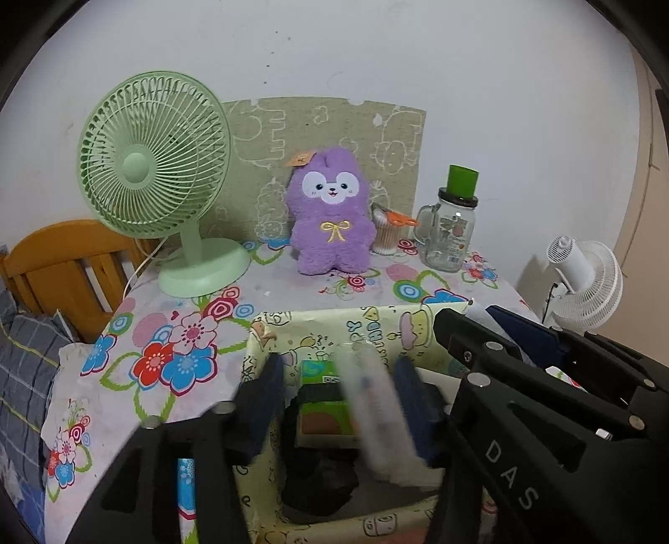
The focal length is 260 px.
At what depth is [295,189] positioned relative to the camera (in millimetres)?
389

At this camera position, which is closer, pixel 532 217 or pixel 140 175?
pixel 140 175

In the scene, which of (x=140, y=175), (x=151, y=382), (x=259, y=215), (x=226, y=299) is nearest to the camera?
(x=140, y=175)

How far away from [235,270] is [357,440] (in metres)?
0.329

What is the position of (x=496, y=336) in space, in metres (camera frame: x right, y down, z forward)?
(0.066, 0.018, 0.091)

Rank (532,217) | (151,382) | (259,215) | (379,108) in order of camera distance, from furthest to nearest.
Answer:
(532,217) > (259,215) > (379,108) > (151,382)

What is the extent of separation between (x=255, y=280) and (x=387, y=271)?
0.713 feet

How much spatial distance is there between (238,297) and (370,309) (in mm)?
233

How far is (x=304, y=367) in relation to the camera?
203 mm

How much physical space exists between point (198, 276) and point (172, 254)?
118 millimetres

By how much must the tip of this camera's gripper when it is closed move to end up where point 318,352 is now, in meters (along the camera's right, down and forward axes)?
(-0.015, 0.015, 0.077)

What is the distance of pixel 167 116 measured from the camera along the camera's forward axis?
174mm

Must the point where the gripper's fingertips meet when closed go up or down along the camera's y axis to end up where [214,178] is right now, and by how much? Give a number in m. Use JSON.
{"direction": "up", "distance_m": 0.168}

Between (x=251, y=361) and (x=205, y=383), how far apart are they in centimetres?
13.2

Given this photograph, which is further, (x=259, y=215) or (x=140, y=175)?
(x=259, y=215)

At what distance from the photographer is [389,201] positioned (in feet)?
1.632

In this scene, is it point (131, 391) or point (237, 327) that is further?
point (237, 327)

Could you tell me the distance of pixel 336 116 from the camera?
0.385 meters

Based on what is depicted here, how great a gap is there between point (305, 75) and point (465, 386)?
0.492m

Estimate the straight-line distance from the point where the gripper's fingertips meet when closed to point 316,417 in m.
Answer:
0.057

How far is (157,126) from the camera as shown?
0.174 m

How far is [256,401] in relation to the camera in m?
0.080

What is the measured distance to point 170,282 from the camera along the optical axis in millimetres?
350

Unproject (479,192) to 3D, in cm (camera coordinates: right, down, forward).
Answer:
(33.0, -23.1, 49.9)

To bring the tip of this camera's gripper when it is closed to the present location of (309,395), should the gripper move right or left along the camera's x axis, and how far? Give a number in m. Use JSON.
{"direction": "left", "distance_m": 0.019}

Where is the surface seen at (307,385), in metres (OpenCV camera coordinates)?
(-0.022, 0.070, 0.183)

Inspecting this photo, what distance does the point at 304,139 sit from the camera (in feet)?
1.328
